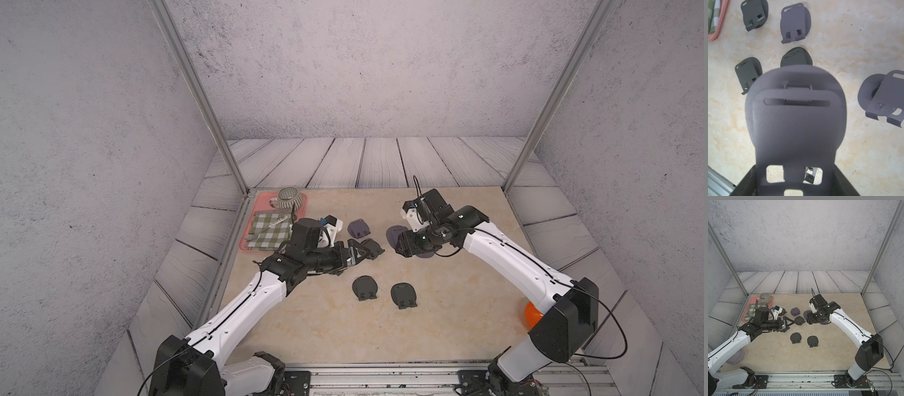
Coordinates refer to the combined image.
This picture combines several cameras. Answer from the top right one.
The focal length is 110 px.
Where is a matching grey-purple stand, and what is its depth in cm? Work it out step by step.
Pixel: (894, 98)
Endpoints: (886, 117), (901, 70)
Apparent size = √((901 - 886)² + (117 - 70)²) = 49 px
Physical size ≈ 7.7 cm
Distance = focal length × physical size / apparent size = 110 × 7.7 / 49 = 17.3 cm
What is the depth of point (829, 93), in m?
0.07
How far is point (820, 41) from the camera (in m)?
0.27
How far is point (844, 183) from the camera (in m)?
0.07
